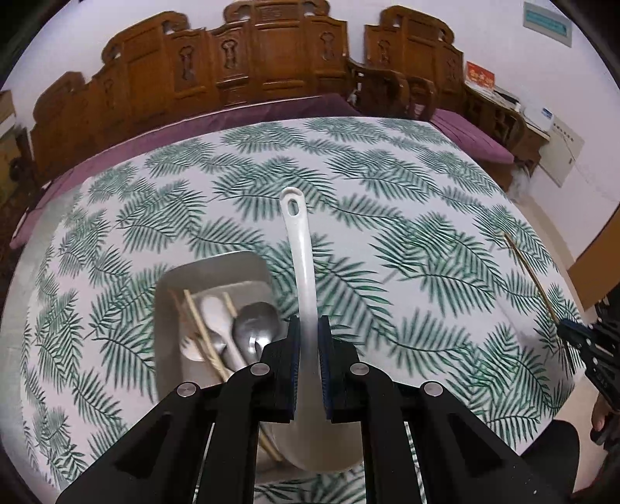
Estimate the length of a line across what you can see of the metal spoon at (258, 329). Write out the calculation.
Physical size ≈ 5.2 cm
Endpoints: (234, 342), (280, 318)
Size in pixels = √((280 - 234)² + (342 - 318)²) = 52 px
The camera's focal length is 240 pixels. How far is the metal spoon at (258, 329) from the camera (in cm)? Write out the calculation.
Distance = focal length · physical size / size in pixels = 240 · 5.2 / 52 = 24.0 cm
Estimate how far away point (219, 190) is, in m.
0.374
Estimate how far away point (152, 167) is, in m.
0.442
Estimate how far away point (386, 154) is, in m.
0.451
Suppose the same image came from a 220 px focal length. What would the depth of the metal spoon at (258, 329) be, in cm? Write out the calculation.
Distance = focal length · physical size / size in pixels = 220 · 5.2 / 52 = 22.0 cm
